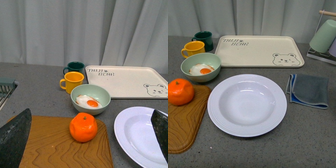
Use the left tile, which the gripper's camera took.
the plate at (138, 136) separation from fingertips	377 millimeters.
